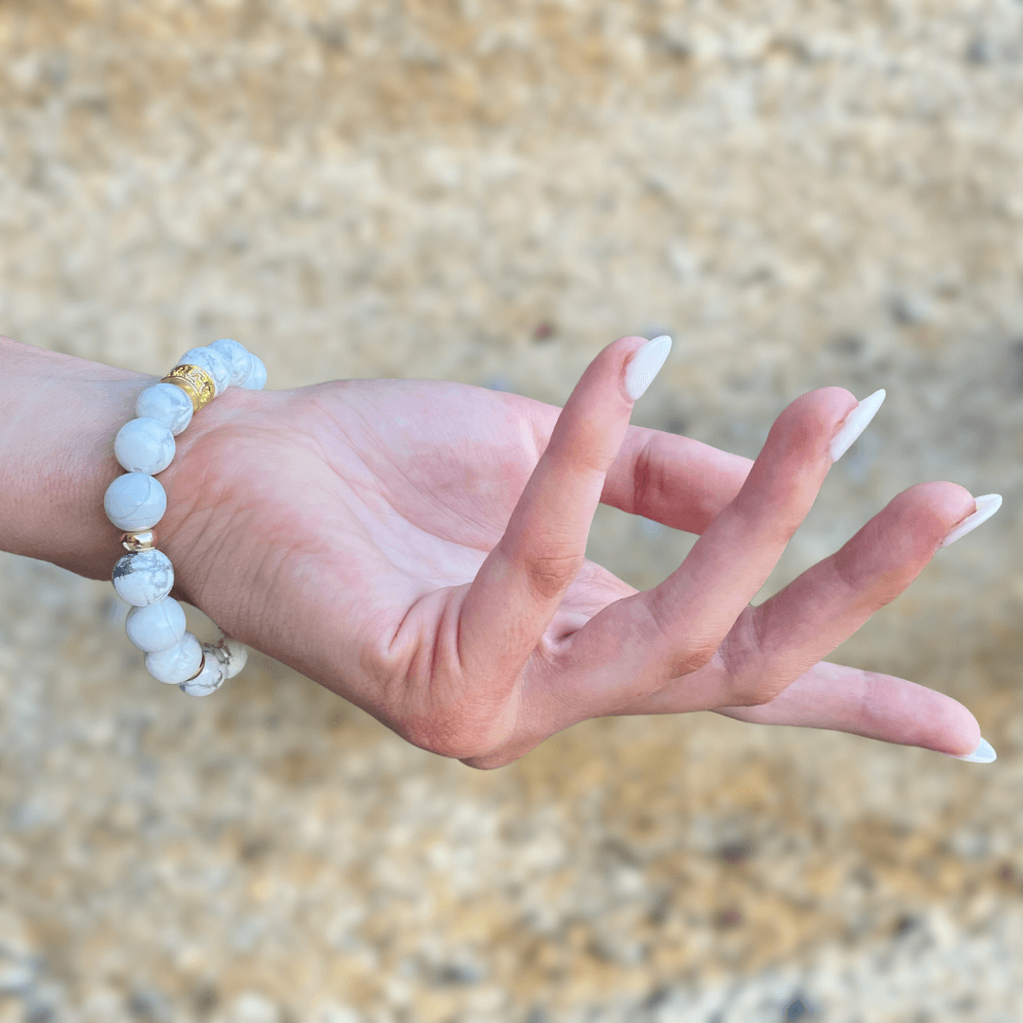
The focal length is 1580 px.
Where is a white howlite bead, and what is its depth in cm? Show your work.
Pixel: (155, 625)
Edge pixels: (128, 636), (184, 614)
Apparent size = sqrt((184 - 128)^2 + (636 - 614)^2) = 60 px
Physical size: about 1.2 cm
Depth = focal length * physical size / apparent size = 1580 * 1.2 / 60 = 31.6 cm
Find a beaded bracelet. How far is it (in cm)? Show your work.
Pixel: (150, 507)
Edge pixels: (162, 681), (189, 349)
Apparent size = sqrt((189 - 162)^2 + (681 - 349)^2) = 333 px
Physical size: about 6.6 cm
Depth = focal length * physical size / apparent size = 1580 * 6.6 / 333 = 31.3 cm
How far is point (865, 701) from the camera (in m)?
0.320
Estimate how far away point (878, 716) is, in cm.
31.9
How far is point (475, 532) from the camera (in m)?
0.347
